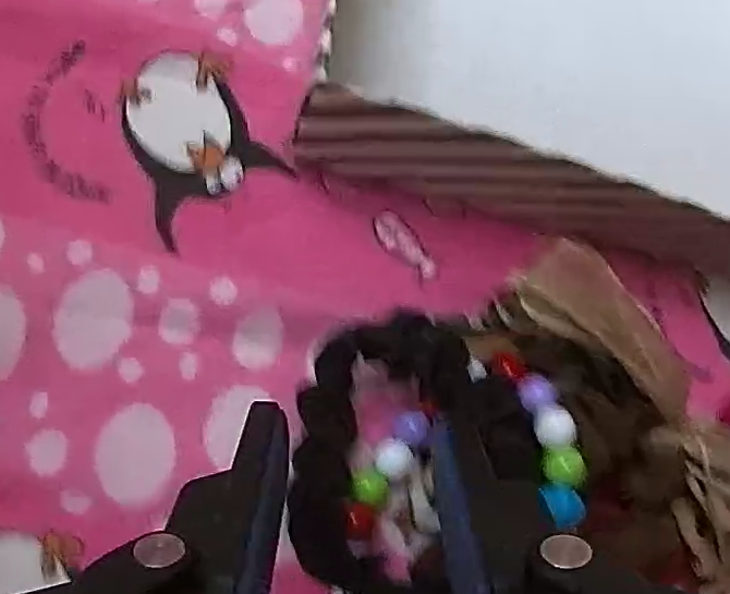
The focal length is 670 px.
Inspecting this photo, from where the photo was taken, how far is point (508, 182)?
0.17 meters

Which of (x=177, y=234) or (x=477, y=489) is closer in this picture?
(x=477, y=489)

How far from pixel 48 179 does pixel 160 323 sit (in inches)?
1.89

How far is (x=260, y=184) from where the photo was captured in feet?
0.57

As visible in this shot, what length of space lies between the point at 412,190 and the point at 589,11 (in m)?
0.12

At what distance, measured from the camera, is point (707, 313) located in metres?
0.21

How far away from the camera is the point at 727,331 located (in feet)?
0.69

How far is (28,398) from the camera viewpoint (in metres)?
0.14

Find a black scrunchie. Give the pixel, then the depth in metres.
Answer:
[331, 427], 0.154 metres

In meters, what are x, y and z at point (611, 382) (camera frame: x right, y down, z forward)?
(0.059, 0.021, 0.152)

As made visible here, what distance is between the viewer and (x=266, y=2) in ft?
0.63

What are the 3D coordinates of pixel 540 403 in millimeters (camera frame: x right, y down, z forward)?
(40, 24, 148)

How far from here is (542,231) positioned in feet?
0.64

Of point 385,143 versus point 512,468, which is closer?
point 512,468

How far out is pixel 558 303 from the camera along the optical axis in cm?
15.0

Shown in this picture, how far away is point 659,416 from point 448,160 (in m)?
0.08

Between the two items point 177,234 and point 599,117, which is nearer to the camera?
point 177,234

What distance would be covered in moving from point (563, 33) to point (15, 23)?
18.7 cm

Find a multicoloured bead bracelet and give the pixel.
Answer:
[547, 427]
